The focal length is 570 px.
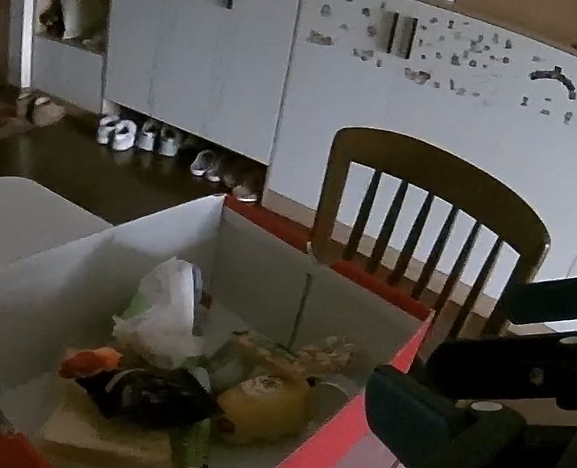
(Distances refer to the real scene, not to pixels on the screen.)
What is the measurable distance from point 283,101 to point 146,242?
1764 millimetres

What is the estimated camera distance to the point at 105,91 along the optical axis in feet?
8.460

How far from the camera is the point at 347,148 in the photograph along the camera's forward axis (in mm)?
1021

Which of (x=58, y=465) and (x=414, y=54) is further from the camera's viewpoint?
(x=414, y=54)

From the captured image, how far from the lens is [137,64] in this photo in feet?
7.946

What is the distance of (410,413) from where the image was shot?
4.58 inches

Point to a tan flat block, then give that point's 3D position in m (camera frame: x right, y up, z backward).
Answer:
(111, 439), at (-0.097, -0.118, -0.300)

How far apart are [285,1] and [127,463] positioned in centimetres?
193.1

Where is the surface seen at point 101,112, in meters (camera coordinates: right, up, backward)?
(-0.894, 0.598, -2.631)

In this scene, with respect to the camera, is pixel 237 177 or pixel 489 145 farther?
pixel 237 177

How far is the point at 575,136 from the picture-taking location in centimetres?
160.8

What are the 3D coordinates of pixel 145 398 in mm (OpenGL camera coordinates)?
(-80, -94, -310)

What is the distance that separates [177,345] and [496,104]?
1.624m

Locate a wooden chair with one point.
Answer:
(426, 214)

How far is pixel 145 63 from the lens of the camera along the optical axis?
2.392 meters

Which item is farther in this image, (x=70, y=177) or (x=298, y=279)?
(x=70, y=177)

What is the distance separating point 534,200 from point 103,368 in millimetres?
1705

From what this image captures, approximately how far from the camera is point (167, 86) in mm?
2374

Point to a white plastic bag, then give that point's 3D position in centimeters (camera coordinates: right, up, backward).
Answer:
(169, 309), at (-7.3, -4.7, -34.8)

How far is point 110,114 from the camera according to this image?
103.95 inches

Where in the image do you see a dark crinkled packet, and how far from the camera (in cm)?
(151, 389), 31.4 cm
